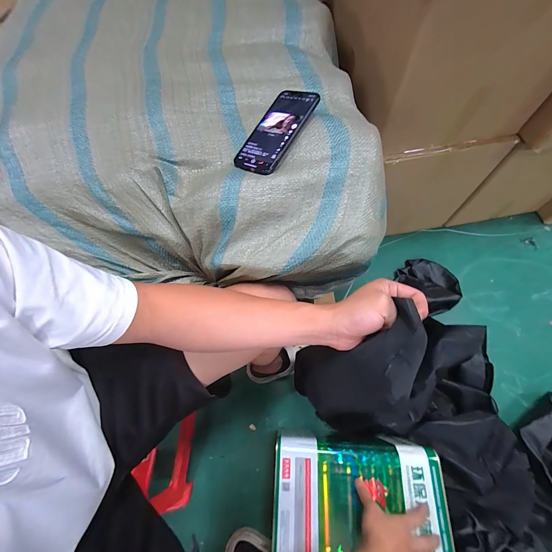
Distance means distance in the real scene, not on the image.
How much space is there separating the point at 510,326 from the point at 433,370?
17.39 inches

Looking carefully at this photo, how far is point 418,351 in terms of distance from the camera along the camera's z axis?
26.5cm

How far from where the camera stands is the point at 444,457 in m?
0.68

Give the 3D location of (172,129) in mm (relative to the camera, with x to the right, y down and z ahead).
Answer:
(-174, -245, 434)

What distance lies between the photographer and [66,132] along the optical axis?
451 millimetres

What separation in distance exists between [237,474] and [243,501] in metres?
0.06

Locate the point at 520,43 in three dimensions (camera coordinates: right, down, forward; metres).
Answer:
(0.462, -0.439, 0.490)

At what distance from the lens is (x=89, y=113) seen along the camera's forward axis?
462 mm

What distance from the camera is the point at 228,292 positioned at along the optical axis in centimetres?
36.4

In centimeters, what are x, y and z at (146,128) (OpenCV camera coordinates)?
(-21.7, -24.8, 43.7)

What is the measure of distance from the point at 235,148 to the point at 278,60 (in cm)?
20.6

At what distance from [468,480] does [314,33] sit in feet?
3.50

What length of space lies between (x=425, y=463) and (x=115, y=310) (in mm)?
666

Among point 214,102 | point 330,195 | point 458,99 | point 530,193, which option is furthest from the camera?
point 530,193

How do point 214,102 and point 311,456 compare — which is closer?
point 214,102

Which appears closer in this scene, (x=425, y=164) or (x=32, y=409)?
(x=32, y=409)

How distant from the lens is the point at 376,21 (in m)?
0.63

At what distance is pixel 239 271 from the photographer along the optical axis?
396 mm

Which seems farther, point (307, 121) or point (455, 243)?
point (455, 243)

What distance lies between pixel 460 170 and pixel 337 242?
2.164 feet

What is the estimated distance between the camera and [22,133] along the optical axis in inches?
18.00

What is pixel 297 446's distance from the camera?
573mm

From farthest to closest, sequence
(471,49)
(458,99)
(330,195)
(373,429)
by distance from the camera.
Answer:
(373,429) → (458,99) → (471,49) → (330,195)
